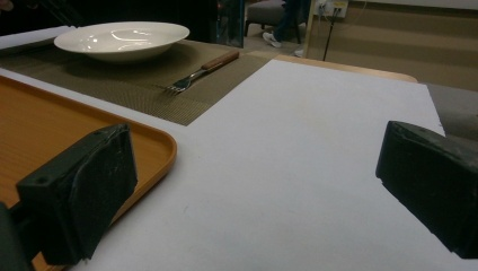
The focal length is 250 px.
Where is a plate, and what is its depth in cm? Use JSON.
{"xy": [129, 42], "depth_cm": 47.1}
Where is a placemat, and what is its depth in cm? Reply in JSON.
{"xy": [123, 85], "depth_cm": 33.2}
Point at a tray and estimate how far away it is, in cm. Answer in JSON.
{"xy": [46, 121], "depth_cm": 24.8}
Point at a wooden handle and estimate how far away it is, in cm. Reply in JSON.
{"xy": [218, 62], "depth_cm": 38.9}
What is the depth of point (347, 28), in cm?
134.0
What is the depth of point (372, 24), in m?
1.284
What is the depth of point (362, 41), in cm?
133.8
